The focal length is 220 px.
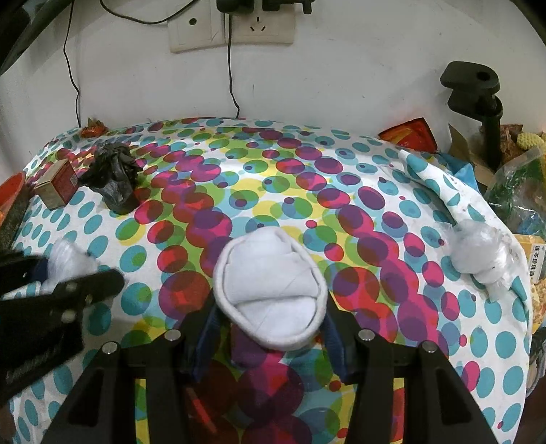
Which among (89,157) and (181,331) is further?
(89,157)

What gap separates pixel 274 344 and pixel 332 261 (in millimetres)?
79

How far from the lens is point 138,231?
15.9 centimetres

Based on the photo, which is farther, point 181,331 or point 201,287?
point 201,287

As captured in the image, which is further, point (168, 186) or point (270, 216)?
point (168, 186)

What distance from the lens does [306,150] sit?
0.789 ft

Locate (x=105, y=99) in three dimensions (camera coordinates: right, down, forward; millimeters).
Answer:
(-311, -237, 281)

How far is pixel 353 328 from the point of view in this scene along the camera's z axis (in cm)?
7.9

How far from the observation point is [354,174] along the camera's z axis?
21.2cm

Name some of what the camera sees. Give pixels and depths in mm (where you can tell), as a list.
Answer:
- black clamp stand (475, 102)
- rolled white sock (271, 290): 88 mm

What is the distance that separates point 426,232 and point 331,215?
3.57 inches

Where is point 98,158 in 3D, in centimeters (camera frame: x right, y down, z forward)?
(-17.2, -6.6, 16.4)

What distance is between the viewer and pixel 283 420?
0.257ft

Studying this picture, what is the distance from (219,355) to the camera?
102 mm

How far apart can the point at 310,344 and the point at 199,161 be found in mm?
202

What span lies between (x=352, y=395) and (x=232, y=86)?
34.6cm

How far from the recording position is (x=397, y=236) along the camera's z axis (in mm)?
159

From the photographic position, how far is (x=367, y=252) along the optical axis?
14.9 centimetres
